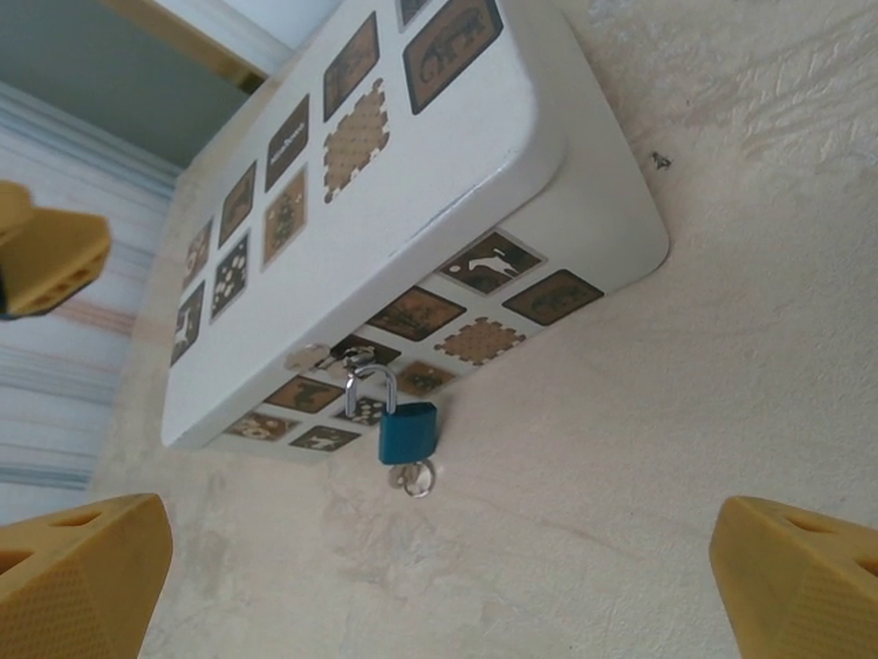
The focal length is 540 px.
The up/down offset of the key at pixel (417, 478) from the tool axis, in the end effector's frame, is 102 millimeters down.
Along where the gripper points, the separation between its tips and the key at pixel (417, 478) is 122 millimeters.
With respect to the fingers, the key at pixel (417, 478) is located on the left.
